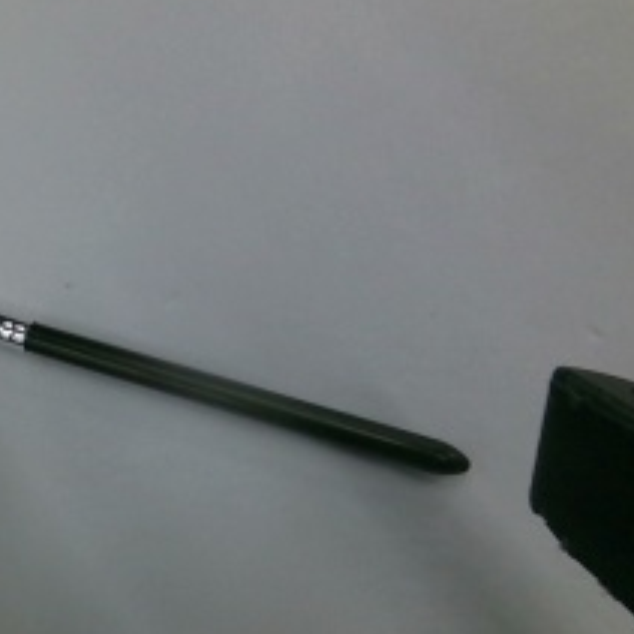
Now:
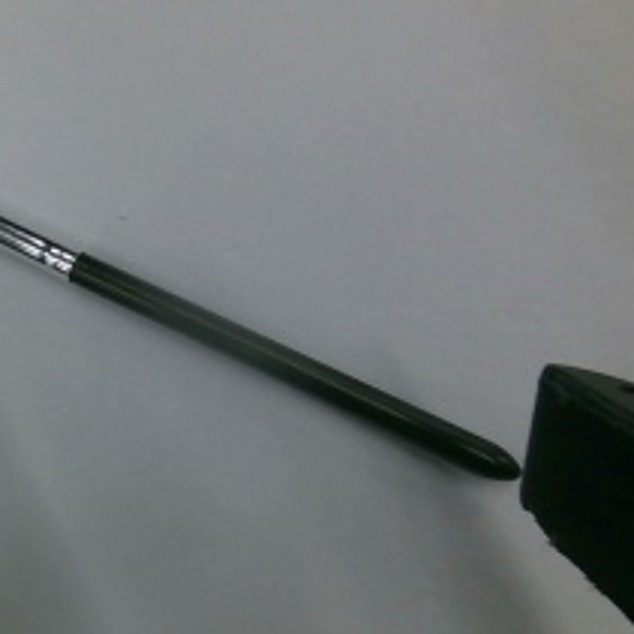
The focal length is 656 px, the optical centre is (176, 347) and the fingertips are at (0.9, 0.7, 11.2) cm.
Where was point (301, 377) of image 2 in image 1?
[251, 405]
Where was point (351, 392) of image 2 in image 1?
[300, 413]
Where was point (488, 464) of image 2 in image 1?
[440, 461]
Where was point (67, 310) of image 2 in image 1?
[25, 378]
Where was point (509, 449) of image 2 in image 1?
[457, 444]
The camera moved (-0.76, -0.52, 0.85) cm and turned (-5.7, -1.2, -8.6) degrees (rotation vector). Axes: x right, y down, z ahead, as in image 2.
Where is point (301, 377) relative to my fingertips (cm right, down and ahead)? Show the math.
Match in image 1: (251, 405)
Lens distortion: small
With the camera's turn undone = (251, 405) rotated by (5.7, 1.2, 8.6) degrees = (260, 351)
Shift in x = 260 - 301 = -41 px
Pixels from centre = 260 - 176 = 84 px
Depth = (focal length * move right - pixels from centre * move ahead) / shift = (656 * (-0.76) - 84 * 0.85) / (-41) = (-498.56 - 71.4) / (-41) = -569.96 / (-41) = 13.9 cm
Right of the camera = (x - centre x) * depth / focal length = (301 - 176) * 13.9 / 656 = 2.6 cm
Down from the camera = (y - centre y) * depth / focal length = (377 - 347) * 13.9 / 656 = 0.6 cm
From the fingertips = (right, down, depth) - fingertips = (2.6, 0.6, 13.9) - (0.9, 0.7, 11.2) = (1.7, -0.1, 2.7) cm
If I closed now, would that point be between the fingertips? no
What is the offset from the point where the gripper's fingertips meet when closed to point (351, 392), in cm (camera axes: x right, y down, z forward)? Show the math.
Match in image 1: (300, 413)
Lens distortion: small
With the camera's turn undone = (300, 413) rotated by (5.7, 1.2, 8.6) degrees = (307, 367)
Shift in x = 307 - 351 = -44 px
Pixels from centre = 307 - 176 = 131 px
Depth = (focal length * move right - pixels from centre * move ahead) / shift = (656 * (-0.76) - 131 * 0.85) / (-44) = (-498.56 - 111.35) / (-44) = -609.91 / (-44) = 13.9 cm
Right of the camera = (x - centre x) * depth / focal length = (351 - 176) * 13.9 / 656 = 3.7 cm
Down from the camera = (y - centre y) * depth / focal length = (392 - 347) * 13.9 / 656 = 1.0 cm
From the fingertips = (right, down, depth) - fingertips = (3.7, 1.0, 13.9) - (0.9, 0.7, 11.2) = (2.8, 0.3, 2.7) cm
If I closed now, would that point be between the fingertips? no
